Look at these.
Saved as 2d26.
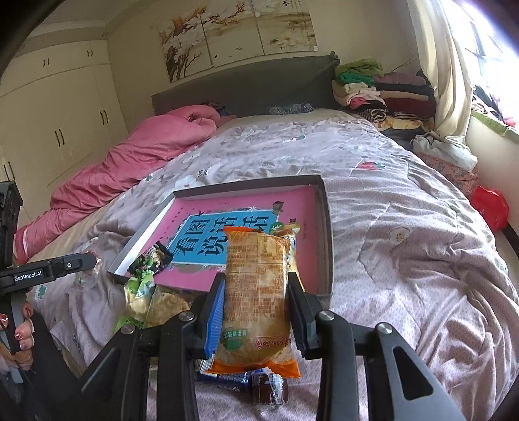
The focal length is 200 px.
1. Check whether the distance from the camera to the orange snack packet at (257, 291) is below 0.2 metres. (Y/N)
Y.
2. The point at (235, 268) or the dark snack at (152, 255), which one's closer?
point at (235, 268)
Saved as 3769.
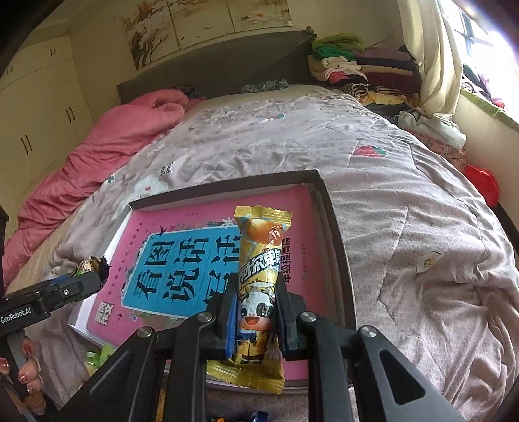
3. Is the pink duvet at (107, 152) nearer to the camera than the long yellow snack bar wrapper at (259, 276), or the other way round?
long yellow snack bar wrapper
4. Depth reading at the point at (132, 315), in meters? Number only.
0.172
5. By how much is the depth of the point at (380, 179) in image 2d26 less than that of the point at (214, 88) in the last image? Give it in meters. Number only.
1.213
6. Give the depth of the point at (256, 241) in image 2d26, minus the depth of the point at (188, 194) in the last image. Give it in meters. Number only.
-0.155
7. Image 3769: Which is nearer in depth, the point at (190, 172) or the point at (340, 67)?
point at (190, 172)
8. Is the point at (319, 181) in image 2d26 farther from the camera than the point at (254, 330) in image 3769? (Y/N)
Y.
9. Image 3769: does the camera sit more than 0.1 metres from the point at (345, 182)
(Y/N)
Y.
